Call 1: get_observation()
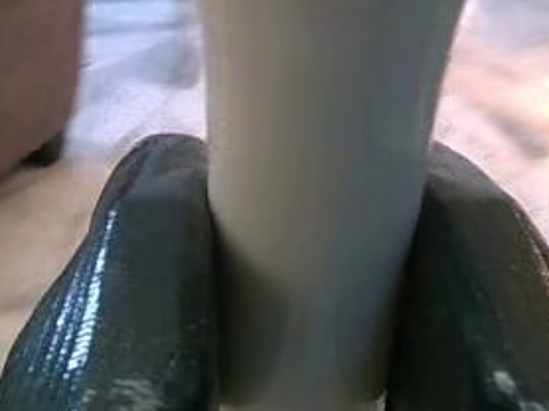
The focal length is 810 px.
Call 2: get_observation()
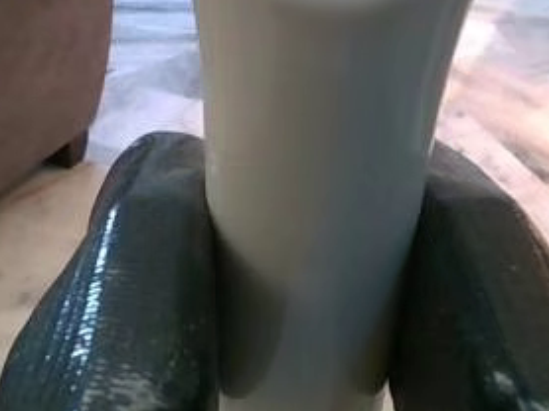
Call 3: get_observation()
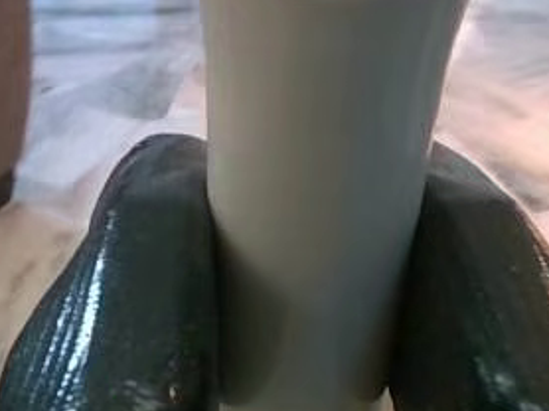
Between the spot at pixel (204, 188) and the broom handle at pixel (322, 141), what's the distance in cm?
~1.7 cm
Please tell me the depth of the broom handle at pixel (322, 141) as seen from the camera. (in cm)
~6.5 cm
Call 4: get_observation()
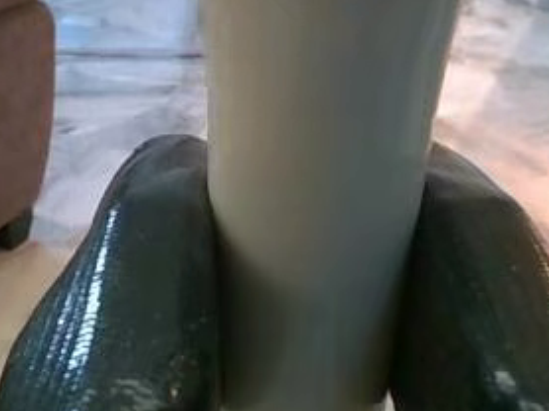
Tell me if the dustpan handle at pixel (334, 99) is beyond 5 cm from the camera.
yep
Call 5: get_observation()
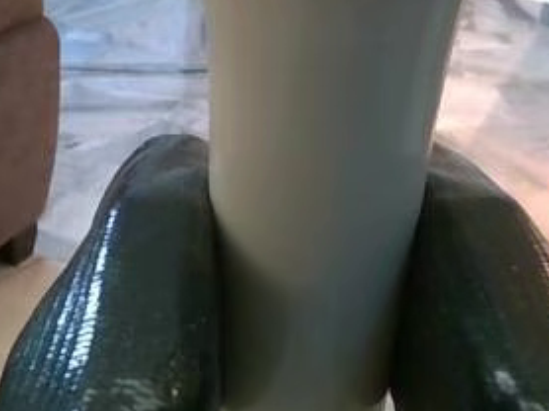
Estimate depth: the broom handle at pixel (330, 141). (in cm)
~6.7 cm
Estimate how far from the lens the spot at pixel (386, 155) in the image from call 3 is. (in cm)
~6.8 cm
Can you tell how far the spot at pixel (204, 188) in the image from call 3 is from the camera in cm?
~7.7 cm
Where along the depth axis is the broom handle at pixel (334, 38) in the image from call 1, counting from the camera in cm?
~6.1 cm
